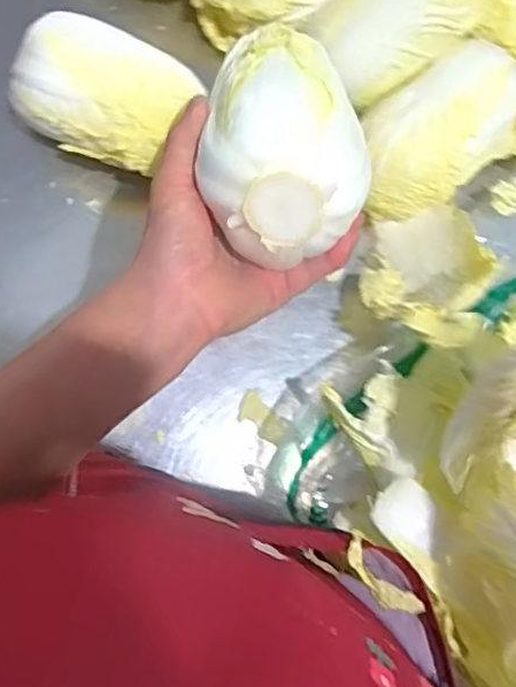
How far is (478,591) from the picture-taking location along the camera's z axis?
17.49 inches

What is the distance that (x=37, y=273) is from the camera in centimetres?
57.9

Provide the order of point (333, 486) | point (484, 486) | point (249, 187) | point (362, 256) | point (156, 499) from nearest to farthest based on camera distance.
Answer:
1. point (156, 499)
2. point (249, 187)
3. point (484, 486)
4. point (333, 486)
5. point (362, 256)

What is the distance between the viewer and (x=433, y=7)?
51.7cm

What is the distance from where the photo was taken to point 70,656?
19.5 centimetres

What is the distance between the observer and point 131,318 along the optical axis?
0.33 meters

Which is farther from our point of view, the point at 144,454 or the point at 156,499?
the point at 144,454

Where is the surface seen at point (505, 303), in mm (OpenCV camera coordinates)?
(185, -31, 525)

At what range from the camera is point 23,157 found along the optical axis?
1.921 ft

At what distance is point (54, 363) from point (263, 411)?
0.872 feet

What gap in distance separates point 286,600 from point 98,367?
0.479 ft

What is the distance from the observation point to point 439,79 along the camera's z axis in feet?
1.77

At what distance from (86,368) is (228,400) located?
0.25 m

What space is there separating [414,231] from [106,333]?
352mm

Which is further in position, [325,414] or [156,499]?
[325,414]

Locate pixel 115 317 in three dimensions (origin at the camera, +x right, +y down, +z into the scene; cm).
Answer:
(-6.9, -1.3, 32.8)

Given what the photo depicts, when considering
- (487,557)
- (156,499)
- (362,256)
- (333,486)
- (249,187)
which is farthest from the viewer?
(362,256)

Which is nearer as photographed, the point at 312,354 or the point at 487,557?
the point at 487,557

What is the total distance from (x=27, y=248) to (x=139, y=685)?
45.8cm

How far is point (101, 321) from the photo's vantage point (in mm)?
327

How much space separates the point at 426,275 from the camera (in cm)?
57.2

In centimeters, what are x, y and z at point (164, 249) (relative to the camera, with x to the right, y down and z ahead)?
(-4.6, -4.6, 33.0)

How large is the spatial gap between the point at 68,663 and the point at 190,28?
600 mm
